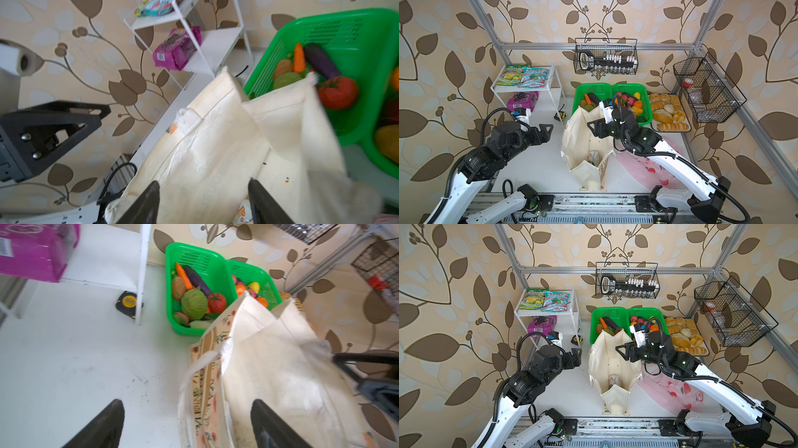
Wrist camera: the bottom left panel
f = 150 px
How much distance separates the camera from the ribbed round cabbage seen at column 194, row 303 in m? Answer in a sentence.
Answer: Along the camera's viewing axis, the ribbed round cabbage seen at column 194, row 303 is 0.469 meters out.
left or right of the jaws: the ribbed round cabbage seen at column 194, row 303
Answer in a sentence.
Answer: Compared with the jaws, the ribbed round cabbage seen at column 194, row 303 is off to the right.
